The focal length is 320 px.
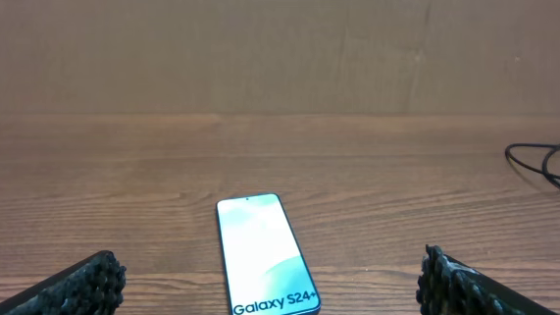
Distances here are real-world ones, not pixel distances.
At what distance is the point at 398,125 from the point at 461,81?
6.34 inches

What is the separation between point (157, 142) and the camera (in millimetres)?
509

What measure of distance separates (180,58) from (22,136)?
0.29 m

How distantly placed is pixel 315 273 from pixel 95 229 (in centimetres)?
23.8

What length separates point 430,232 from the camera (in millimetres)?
355

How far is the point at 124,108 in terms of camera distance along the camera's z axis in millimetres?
602

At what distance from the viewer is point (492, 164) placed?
487 millimetres

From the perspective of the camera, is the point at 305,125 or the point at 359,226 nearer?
the point at 359,226

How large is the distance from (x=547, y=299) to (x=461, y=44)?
0.46 m

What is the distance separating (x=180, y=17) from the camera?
53.2 cm

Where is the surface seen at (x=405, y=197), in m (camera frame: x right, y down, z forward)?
(0.160, 0.051, 0.408)

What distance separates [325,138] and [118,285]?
465 millimetres

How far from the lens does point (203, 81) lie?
58.8 cm

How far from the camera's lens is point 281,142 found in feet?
1.72

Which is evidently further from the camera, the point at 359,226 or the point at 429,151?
the point at 429,151

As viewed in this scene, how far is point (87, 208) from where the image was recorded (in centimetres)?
36.8

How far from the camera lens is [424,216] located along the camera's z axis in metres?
0.38

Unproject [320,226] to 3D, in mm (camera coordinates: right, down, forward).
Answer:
(45, 77, 358)

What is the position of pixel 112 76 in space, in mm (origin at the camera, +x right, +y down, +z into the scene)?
(-306, -148, 571)

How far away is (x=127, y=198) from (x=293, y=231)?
0.687 ft

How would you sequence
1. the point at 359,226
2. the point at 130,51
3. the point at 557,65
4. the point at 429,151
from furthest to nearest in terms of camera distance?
the point at 557,65, the point at 130,51, the point at 429,151, the point at 359,226

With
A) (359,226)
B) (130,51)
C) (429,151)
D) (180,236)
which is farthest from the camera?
(130,51)

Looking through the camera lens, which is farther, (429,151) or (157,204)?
(429,151)
